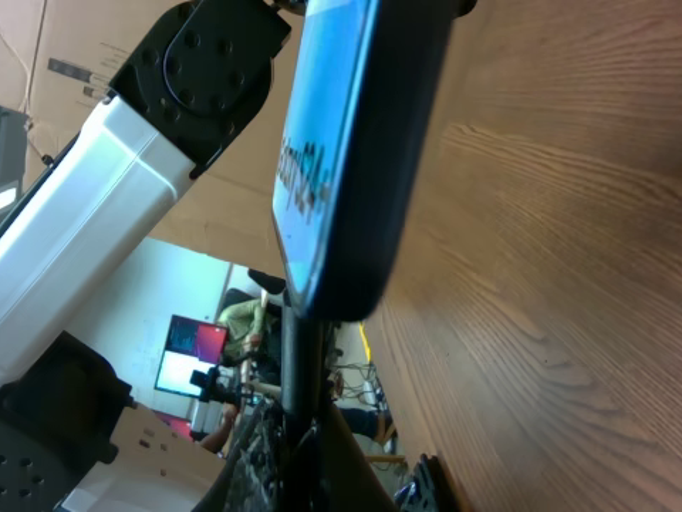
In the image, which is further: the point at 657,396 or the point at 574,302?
the point at 574,302

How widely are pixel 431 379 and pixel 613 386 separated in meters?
0.27

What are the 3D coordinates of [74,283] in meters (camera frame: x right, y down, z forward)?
(-0.143, 0.015, 0.238)

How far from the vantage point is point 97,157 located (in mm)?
216

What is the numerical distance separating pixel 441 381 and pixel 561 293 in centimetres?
20.8

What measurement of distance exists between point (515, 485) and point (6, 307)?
41.6 cm

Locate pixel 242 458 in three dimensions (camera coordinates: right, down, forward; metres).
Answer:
(-0.014, 0.029, 0.065)

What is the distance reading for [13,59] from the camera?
688mm

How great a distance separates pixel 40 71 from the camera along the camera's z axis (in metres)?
0.70

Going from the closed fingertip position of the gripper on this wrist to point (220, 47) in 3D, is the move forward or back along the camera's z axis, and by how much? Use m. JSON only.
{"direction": "forward", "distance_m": 0.104}

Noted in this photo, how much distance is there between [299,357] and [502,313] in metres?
0.46

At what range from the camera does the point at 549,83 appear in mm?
550

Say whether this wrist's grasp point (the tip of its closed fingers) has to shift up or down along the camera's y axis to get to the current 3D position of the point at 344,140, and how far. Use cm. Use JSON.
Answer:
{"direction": "up", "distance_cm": 4.5}

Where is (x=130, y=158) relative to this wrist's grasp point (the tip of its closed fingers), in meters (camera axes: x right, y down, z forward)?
(-0.096, -0.082, 0.123)

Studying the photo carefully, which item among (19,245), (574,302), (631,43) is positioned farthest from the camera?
(631,43)

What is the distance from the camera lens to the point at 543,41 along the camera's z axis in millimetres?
587

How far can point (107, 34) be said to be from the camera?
2.267 ft

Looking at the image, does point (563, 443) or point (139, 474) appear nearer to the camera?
point (139, 474)

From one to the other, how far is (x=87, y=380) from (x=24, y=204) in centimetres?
13.2

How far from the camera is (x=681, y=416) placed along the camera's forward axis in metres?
0.30

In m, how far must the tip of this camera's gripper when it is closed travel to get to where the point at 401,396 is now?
0.60

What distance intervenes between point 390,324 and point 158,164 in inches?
24.21

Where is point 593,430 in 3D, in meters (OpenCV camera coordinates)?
(0.189, 0.131, 0.358)

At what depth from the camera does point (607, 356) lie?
1.199ft

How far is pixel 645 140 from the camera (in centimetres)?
39.1

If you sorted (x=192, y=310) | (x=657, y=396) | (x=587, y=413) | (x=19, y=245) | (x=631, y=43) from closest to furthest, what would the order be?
(x=19, y=245)
(x=657, y=396)
(x=587, y=413)
(x=631, y=43)
(x=192, y=310)

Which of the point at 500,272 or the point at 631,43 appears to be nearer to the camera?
the point at 631,43
